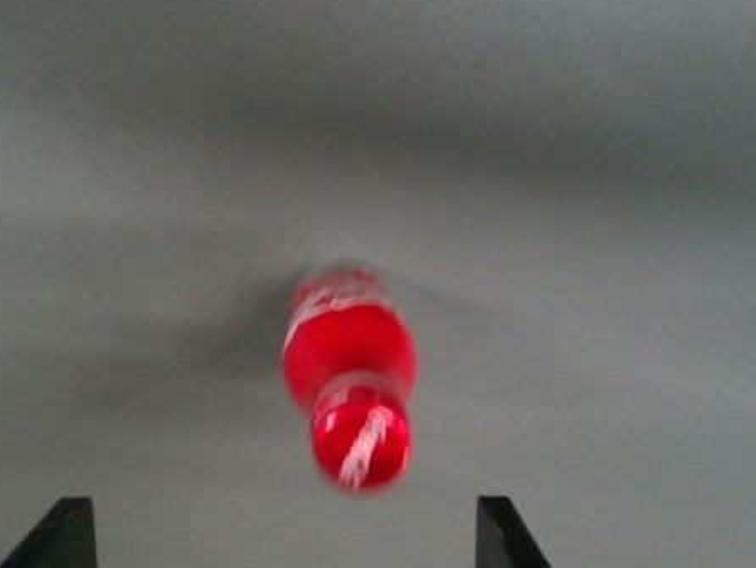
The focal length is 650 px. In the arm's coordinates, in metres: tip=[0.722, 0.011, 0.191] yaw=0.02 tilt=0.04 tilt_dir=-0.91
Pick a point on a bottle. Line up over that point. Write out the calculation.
Bottle: pixel (349, 369)
Going straight down, the gripper lands at: (294, 331)
Gap right in the picture ≈ 0.020 m
Gap up in the picture ≈ 0.019 m, ignoring height (the point only appears below the landing spot because of the viewpoint)
Picture right, in the arm's axes = (cos(yaw), sin(yaw)) = (cos(0.02), sin(0.02)) = (1.000, 0.020)
Picture up, in the arm's axes = (-sin(yaw), cos(yaw)) = (-0.020, 1.000)
Move = gap right × picture right + gap up × picture up = 0.020 × (1.000, 0.020) + 0.019 × (-0.020, 1.000) = (0.020, 0.019) m
Target = tip + move = (0.722, 0.011) + (0.020, 0.019) = (0.742, 0.030) m
Distance to move = √(0.020² + 0.019²) = 0.028 m
Lined up to begin with (within 0.02 m)? 0.028 ≥ 0.02, so no
